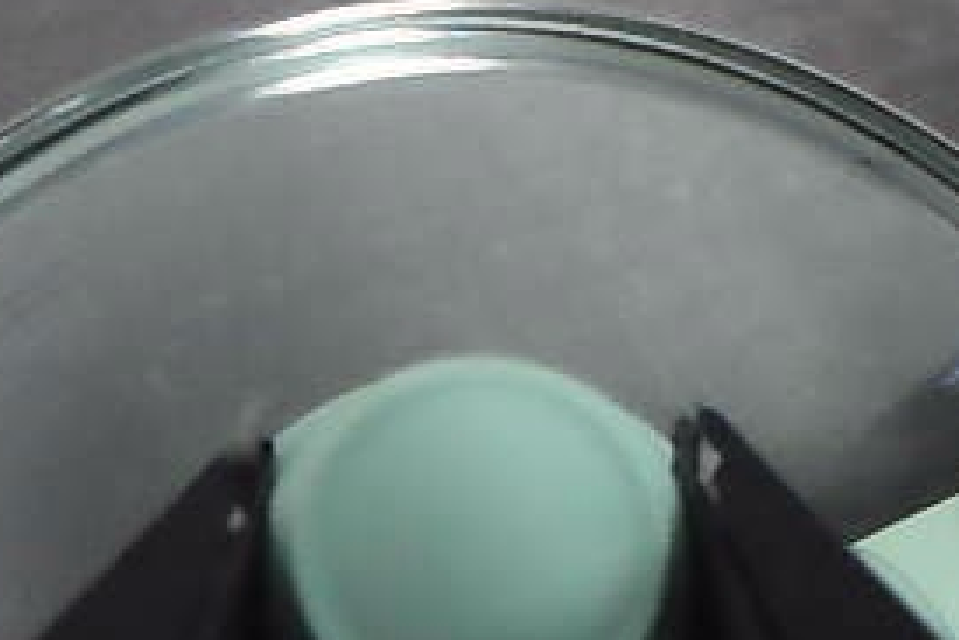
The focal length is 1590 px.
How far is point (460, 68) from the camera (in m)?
0.182
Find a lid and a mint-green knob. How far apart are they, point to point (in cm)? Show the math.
Lid: pixel (267, 218), depth ≈ 17.3 cm
Mint-green knob: pixel (470, 512), depth ≈ 10.9 cm
Difference across the image ≈ 2.7 cm
Depth difference = 17.3 - 10.9 = 6.4 cm
Distance = sqrt(difference across the image^2 + depth difference^2) = sqrt(2.7^2 + 6.4^2) = 6.9 cm
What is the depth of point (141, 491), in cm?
16.0
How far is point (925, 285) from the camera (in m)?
0.171
